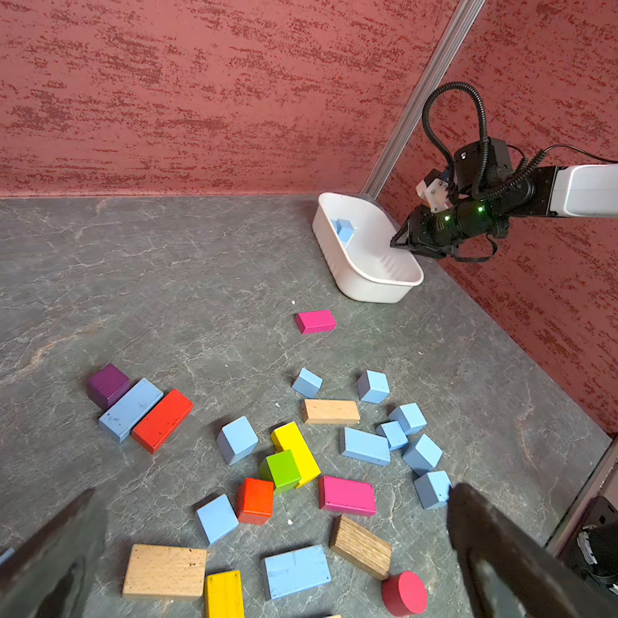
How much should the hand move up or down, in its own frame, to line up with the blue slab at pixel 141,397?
Down: 15.9 cm
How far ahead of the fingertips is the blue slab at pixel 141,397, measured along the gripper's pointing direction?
~22.6 cm
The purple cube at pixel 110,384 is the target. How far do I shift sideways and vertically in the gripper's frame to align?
Left: 16.8 cm and down: 13.8 cm
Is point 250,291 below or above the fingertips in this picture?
Above
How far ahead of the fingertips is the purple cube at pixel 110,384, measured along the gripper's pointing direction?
~21.9 cm
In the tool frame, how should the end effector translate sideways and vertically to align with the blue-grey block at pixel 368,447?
Right: 11.2 cm and down: 24.6 cm
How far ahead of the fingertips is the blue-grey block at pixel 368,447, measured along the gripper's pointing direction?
~24.2 cm
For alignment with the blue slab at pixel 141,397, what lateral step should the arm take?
Left: 14.3 cm
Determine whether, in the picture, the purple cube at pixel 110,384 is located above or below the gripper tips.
Above
